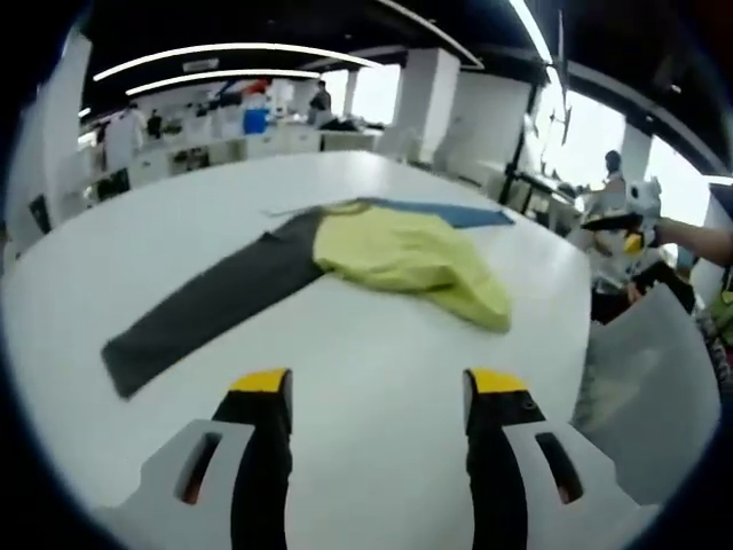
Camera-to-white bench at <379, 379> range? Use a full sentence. The range from the camera to the white bench at <379, 379> is 0.21 m.
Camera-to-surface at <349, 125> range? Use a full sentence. The range from the camera to the surface at <349, 125> is 2.56 m.
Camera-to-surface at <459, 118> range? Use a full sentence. The range from the camera to the surface at <459, 118> is 4.11 m.
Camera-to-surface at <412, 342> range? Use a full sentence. The range from the camera to the surface at <412, 342> is 0.25 m.
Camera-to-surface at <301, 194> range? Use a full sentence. The range from the camera to the surface at <301, 194> is 0.56 m.
